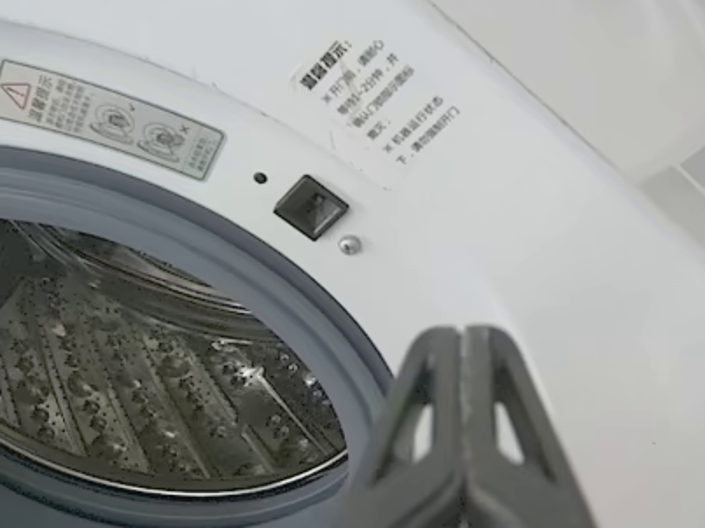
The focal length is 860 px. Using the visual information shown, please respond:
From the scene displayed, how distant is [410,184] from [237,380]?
1.942 ft

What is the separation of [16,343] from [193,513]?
258 mm

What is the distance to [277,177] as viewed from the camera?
0.34m

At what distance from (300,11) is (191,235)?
0.386ft

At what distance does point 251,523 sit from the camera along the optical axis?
0.58 metres

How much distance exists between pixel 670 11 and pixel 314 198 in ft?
1.32

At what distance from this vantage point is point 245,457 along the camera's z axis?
0.78 metres

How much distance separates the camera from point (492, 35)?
0.29m

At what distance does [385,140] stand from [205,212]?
9.2cm

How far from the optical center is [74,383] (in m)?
0.79

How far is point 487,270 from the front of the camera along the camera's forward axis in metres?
0.33

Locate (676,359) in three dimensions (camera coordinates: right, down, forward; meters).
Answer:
(0.133, 0.039, 0.341)

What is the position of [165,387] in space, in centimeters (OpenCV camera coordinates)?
(-17.5, 11.7, 83.1)

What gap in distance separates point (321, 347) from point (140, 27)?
15.9 centimetres

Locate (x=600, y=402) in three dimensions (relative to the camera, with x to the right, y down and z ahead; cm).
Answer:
(10.7, 6.0, 36.2)

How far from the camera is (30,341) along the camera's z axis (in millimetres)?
782

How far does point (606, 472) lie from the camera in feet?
1.28

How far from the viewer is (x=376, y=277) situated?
36.0 centimetres
